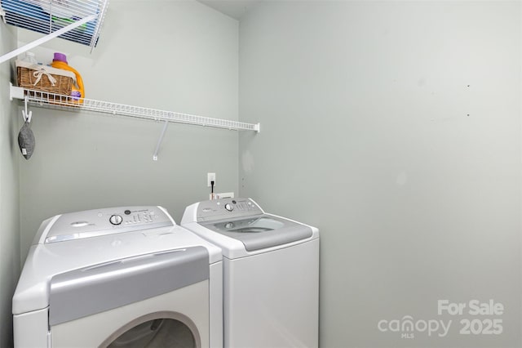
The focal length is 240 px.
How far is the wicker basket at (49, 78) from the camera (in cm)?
114.4
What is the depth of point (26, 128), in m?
1.109
